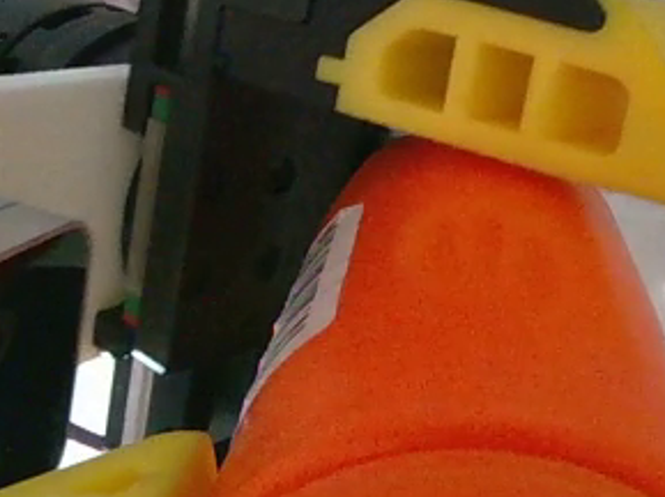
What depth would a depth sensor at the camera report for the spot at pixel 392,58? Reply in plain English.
Roughly 12.3 centimeters.
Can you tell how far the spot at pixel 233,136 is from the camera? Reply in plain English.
Maybe 14.3 centimeters.
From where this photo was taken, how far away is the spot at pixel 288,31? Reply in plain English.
12.9 centimeters or so.
